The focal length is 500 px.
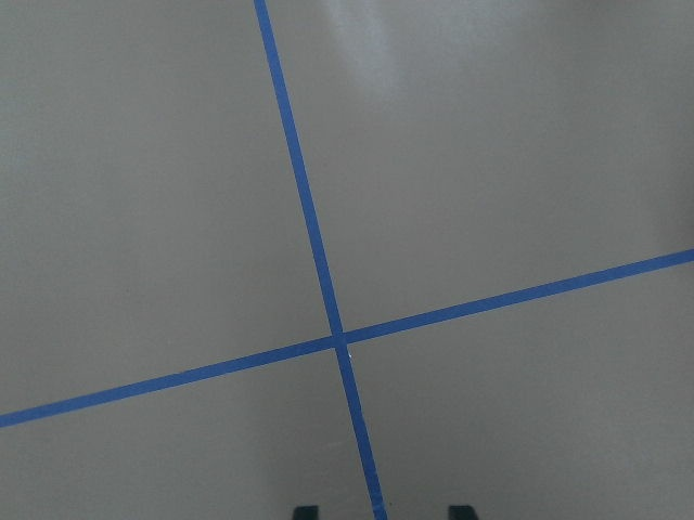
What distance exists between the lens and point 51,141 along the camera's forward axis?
0.44 m

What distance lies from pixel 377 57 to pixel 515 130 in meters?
0.14

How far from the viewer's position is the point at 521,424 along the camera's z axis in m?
0.42

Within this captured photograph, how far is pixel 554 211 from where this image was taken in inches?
17.06

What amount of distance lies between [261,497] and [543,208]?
0.34 meters

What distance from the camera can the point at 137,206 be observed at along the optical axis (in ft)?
1.43

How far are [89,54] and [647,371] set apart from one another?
557 millimetres

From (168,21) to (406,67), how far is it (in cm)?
21.7

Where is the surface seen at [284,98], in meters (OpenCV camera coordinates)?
(-0.055, -0.145, 0.445)

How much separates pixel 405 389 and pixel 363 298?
0.273 feet

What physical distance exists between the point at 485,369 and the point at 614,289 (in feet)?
0.43

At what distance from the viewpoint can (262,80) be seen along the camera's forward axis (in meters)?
0.45

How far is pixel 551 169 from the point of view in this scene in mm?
437

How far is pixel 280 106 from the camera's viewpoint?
444 millimetres

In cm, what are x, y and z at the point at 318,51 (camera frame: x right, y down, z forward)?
(-2.6, -18.8, 44.8)

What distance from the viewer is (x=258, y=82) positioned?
1.462ft

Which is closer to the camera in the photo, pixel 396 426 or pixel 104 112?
pixel 396 426

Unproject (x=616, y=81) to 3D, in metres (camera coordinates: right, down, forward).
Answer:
(0.239, -0.160, 0.444)

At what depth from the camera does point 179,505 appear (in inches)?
16.21
